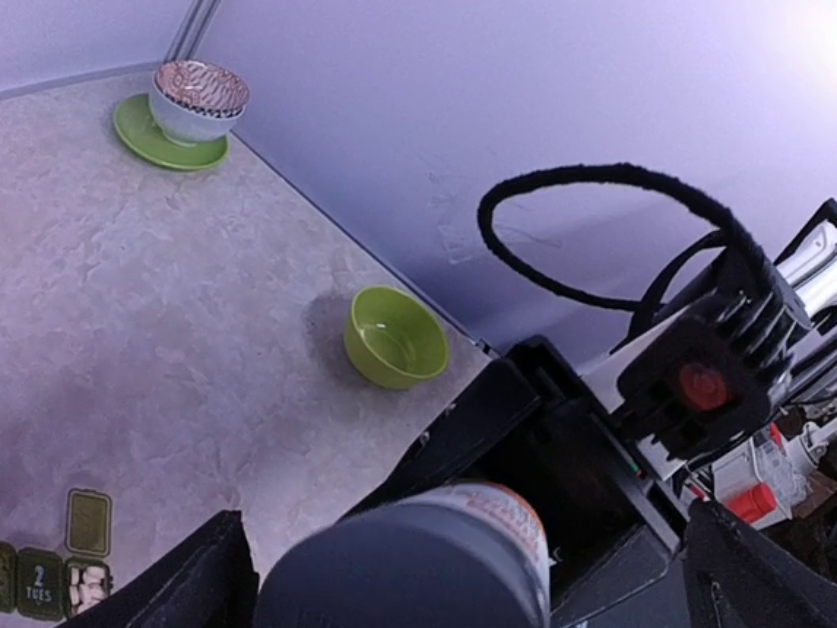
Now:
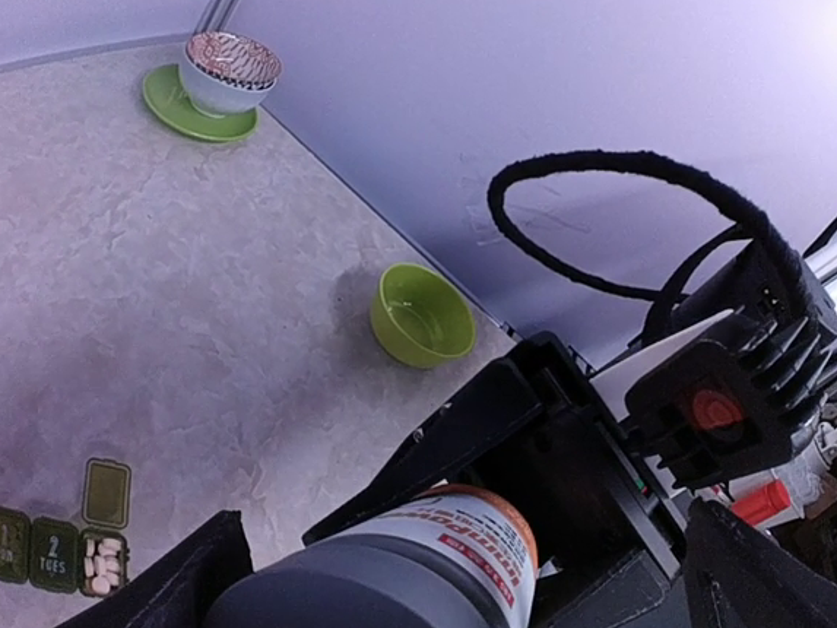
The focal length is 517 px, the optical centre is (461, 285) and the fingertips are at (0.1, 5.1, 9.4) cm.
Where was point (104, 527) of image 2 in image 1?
[87, 556]
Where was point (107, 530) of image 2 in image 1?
[90, 559]
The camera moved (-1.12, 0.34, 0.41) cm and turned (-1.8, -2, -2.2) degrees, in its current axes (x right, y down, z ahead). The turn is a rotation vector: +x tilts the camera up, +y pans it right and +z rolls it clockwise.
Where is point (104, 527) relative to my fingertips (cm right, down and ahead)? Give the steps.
Same point in image 1: (87, 556)
Lens distortion: too large to triangulate
Depth ≈ 22.1 cm
Right of the camera ≈ -20.3 cm
Down from the camera ≈ 13.7 cm
From the fingertips = (right, down, depth) − fingertips = (-20.3, 13.7, 22.1) − (0.1, 5.1, 9.4) = (-20.4, 8.6, 12.7) cm
Would closing now pinch that exact spot? no
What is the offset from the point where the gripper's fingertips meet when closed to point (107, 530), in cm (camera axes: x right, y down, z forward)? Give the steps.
Same point in image 1: (90, 559)
Lens distortion: too large to triangulate
Depth ≈ 22.2 cm
Right of the camera ≈ -20.2 cm
Down from the camera ≈ 13.9 cm
From the fingertips = (right, down, depth) − fingertips = (-20.2, 13.9, 22.2) − (0.1, 5.1, 9.4) = (-20.3, 8.8, 12.8) cm
Would closing now pinch that exact spot? no
